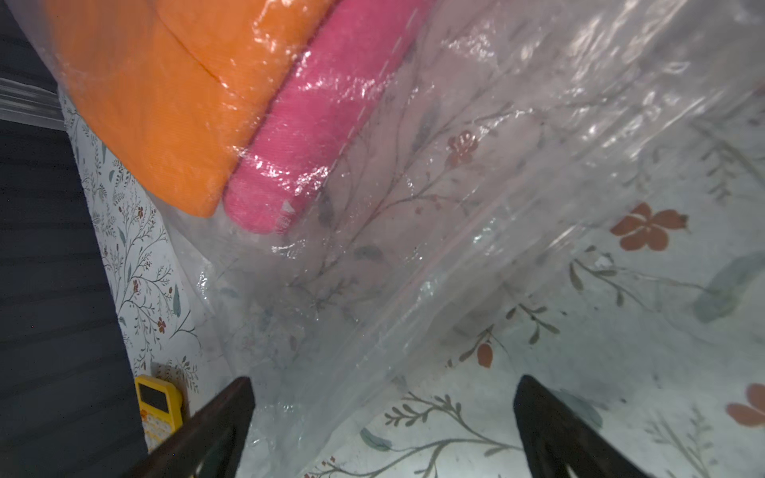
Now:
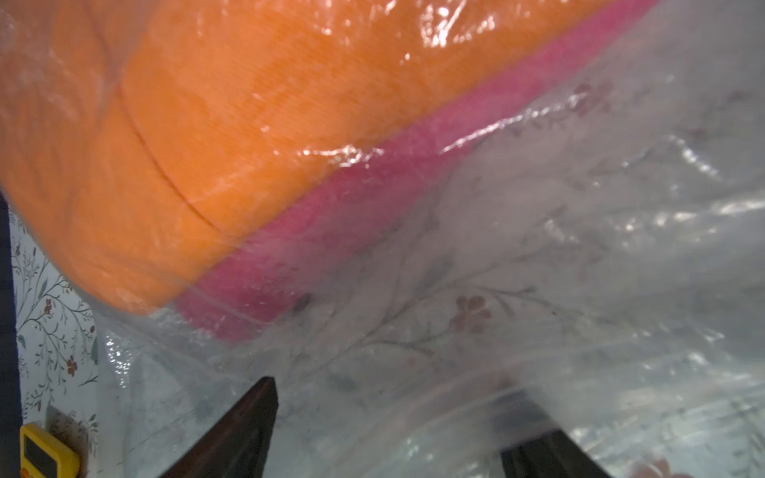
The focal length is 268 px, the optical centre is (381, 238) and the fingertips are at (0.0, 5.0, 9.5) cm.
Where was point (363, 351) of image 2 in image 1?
[380, 218]
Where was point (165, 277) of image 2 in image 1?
[217, 163]
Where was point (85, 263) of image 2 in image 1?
[160, 170]
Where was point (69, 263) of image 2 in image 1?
[150, 174]
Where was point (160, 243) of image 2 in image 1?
[208, 125]
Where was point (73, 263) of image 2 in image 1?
[153, 173]
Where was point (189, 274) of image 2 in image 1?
[232, 153]
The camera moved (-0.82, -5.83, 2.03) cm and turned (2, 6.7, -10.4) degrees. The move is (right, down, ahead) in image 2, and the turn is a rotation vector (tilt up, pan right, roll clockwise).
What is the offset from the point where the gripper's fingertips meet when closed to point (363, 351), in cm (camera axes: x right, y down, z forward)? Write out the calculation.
In image 1: (380, 218)
Lens distortion: small
Without the rotation = (380, 218) rotated by (-2, -6.7, 10.4) degrees = (352, 225)
Disparity in y = 225 - 351 = -126 px
Pixels from centre = 225 - 238 = -13 px
Depth = (focal length × move down - pixels from centre × move ahead) / disparity = (268 × (-5.83) - (-13) × 2.03) / (-126) = (-1562.44 - (-26.39)) / (-126) = -1536.05 / (-126) = 12.2 cm
Right of the camera ≈ -0.8 cm
Down from the camera ≈ 4.8 cm
From the fingertips = (right, down, depth) - fingertips = (-0.8, 4.8, 12.2) - (0.0, 5.0, 9.5) = (-0.8, -0.2, 2.7) cm
Between the fingers? no
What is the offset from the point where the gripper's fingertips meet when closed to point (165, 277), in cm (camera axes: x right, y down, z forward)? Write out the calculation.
In image 1: (217, 163)
Lens distortion: small
Without the rotation = (217, 163) rotated by (-2, -6.7, 10.4) degrees = (190, 134)
Disparity in y = 134 - 277 = -143 px
Pixels from centre = 134 - 238 = -104 px
Depth = (focal length × move down - pixels from centre × move ahead) / disparity = (268 × (-5.83) - (-104) × 2.03) / (-143) = (-1562.44 - (-211.12)) / (-143) = -1351.32 / (-143) = 9.4 cm
Right of the camera = (x - centre x) × depth / focal length = (165 - 381) × 9.4 / 268 = -7.6 cm
Down from the camera = (y - centre y) × depth / focal length = (277 - 238) × 9.4 / 268 = 1.4 cm
From the fingertips = (right, down, depth) - fingertips = (-7.6, 1.4, 9.4) - (0.0, 5.0, 9.5) = (-7.6, -3.6, -0.1) cm
Between the fingers? no
